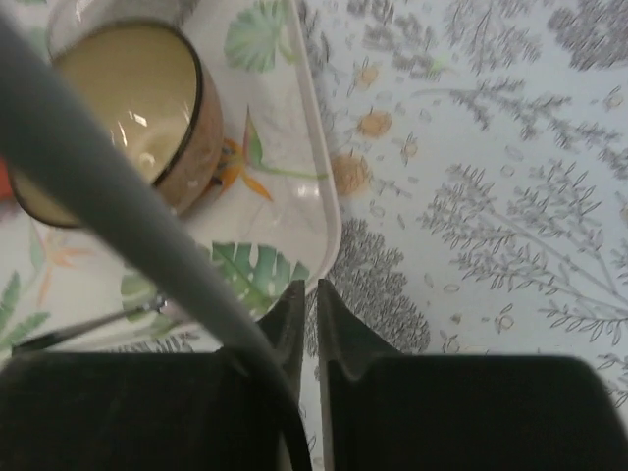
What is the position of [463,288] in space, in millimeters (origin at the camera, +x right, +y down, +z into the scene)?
(78, 26, 201)

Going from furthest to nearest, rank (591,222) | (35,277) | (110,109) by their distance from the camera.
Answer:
(35,277), (110,109), (591,222)

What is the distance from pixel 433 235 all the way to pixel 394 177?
4.2 cm

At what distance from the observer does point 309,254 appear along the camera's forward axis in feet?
0.75

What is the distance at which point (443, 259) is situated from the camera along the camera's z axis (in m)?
0.21

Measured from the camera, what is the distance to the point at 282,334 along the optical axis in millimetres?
91

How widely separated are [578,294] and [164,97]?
0.888ft

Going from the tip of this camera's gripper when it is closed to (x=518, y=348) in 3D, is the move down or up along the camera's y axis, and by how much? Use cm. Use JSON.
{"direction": "down", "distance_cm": 3.4}

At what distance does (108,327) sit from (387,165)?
0.690 ft

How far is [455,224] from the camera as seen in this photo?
0.694 feet

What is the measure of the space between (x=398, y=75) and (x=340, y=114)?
0.151ft

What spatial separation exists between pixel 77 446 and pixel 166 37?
0.24 meters

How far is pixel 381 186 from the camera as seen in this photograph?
231 millimetres

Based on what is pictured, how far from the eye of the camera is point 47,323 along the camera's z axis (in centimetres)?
26.8

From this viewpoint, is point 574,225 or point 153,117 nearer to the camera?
point 574,225

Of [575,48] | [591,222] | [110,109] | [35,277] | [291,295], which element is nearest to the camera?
[291,295]

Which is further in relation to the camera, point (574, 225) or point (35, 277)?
point (35, 277)

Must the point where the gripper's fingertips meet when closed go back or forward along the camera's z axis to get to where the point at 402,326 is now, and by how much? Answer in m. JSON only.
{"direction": "forward", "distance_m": 0.055}

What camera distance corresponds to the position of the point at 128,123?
0.26 m

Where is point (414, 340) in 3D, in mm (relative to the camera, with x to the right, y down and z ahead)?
(52, 53, 200)

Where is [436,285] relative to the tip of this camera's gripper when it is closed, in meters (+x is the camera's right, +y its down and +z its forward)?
(0.066, 0.005, 0.056)

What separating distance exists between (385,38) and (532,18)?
0.09m

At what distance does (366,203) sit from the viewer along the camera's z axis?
0.23 metres

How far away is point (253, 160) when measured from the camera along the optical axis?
25.5cm

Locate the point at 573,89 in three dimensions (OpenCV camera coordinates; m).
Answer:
(0.146, -0.084, 0.214)

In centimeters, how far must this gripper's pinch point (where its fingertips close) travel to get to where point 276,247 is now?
8.9

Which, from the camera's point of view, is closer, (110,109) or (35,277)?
(110,109)
